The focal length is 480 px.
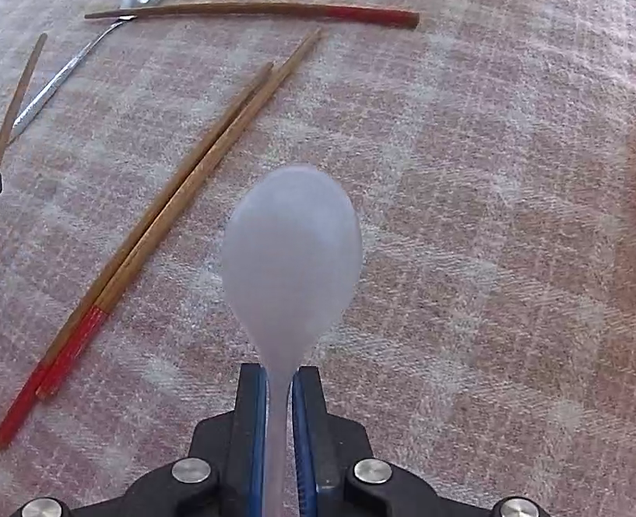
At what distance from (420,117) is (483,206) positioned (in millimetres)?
51

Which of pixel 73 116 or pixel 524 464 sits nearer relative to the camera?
pixel 524 464

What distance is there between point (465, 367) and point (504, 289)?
33 mm

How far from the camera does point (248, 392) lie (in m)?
0.103

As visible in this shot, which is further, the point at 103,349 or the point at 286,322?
the point at 103,349

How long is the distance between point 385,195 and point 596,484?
0.138 m

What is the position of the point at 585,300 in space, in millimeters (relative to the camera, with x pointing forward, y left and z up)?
(162, -102, -16)

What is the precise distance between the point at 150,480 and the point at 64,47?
0.300m

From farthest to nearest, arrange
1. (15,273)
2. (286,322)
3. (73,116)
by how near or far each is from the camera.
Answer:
(73,116) → (15,273) → (286,322)

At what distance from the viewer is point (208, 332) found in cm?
17.6

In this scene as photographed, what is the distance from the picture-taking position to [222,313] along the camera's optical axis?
7.02 inches

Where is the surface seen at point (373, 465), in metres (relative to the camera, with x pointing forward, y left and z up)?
(0.079, -0.010, -0.036)

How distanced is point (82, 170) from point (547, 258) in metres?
0.217

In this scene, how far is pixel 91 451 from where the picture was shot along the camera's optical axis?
0.161 m

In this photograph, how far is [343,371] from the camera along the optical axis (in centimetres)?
16.4

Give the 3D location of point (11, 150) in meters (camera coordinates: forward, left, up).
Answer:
(0.234, 0.178, 0.063)

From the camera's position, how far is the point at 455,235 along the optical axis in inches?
7.07

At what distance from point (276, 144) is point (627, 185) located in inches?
6.24

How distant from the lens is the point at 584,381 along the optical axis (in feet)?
0.494

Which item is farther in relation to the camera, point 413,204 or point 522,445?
point 413,204

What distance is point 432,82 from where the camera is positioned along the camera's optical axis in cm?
21.1

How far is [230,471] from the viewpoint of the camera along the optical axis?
0.079 meters

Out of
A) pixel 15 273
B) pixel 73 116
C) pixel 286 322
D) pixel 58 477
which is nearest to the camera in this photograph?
pixel 286 322
